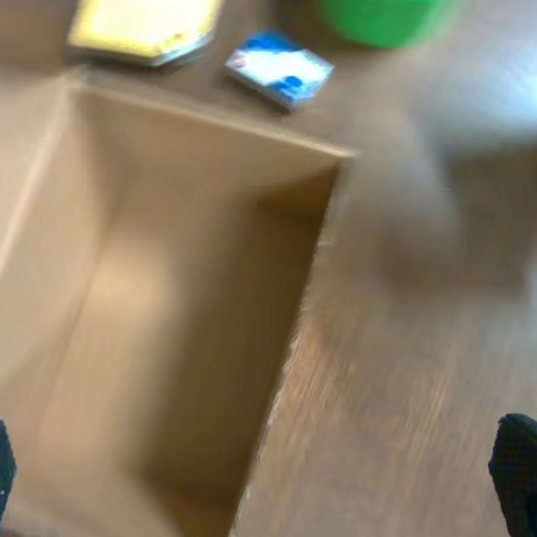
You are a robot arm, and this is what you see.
- The green tape roll at 381,19, left of the hand or right of it?
= right
- What's the approach distance from the fingertips to the green tape roll at 381,19? Use centimetres.
= 28.2
- Do the fingers need to come up or go down in the wrist cam's view to aim at the green tape roll at 381,19?
= up
